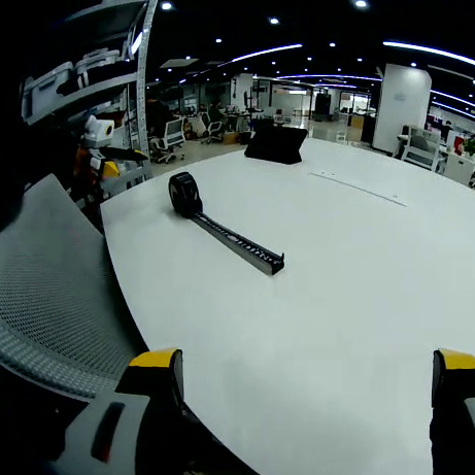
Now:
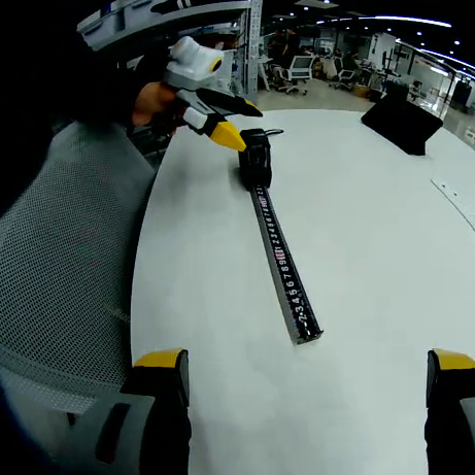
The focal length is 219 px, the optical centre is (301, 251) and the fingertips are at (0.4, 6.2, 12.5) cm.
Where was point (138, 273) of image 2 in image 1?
[125, 294]
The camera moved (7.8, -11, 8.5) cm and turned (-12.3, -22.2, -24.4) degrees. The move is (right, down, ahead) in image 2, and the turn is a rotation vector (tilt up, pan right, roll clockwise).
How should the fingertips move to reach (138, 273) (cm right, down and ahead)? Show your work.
In image 1: (125, 294)
Lens distortion: large, but it mostly cancels out here
With the camera's turn undone = (125, 294) rotated by (12.3, 22.2, 24.4) degrees = (240, 197)
Parallax in x = 240 - 138 = 102 px
Pixels from centre = 240 - 301 = -61 px
Depth = (focal length * move right - pixels from centre * move ahead) / parallax = (219 * 7.8 - (-61) * 8.5) / 102 = (1708.2 - (-518.5)) / 102 = 2226.7 / 102 = 21.8 cm
Right of the camera: about -20.4 cm
Down from the camera: about 2.8 cm
From the fingertips = (right, down, depth) - fingertips = (-20.4, 2.8, 21.8) - (0.4, 6.2, 12.5) = (-20.8, -3.4, 9.3) cm
Would closing now pinch that exact spot? no
